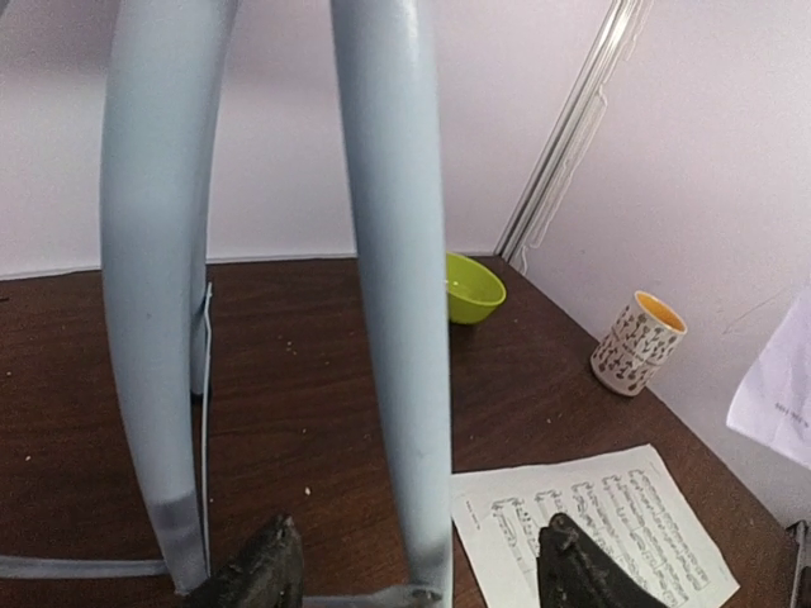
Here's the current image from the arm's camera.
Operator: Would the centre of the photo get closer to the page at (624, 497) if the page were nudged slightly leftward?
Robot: yes
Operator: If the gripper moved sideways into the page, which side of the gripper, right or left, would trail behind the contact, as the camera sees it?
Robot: left
